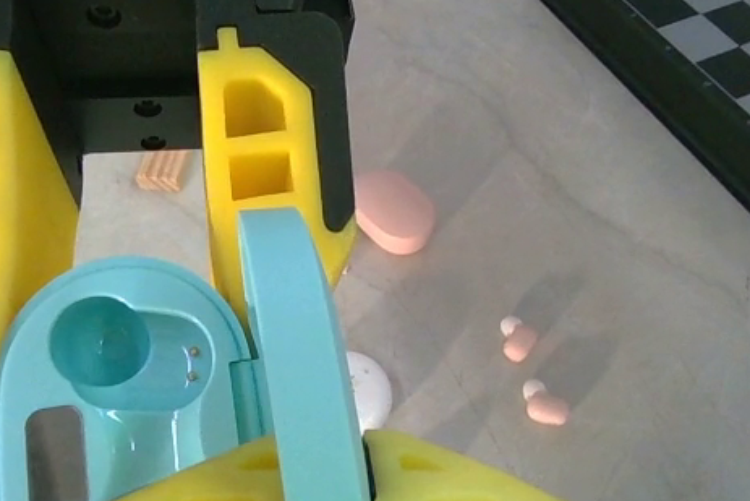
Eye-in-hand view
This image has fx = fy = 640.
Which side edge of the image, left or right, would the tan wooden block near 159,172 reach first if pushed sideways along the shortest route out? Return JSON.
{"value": "left"}

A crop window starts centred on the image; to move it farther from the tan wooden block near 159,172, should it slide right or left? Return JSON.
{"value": "right"}

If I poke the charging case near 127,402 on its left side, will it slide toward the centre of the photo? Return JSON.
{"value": "yes"}

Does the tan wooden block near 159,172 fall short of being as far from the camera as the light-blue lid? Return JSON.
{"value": "no"}

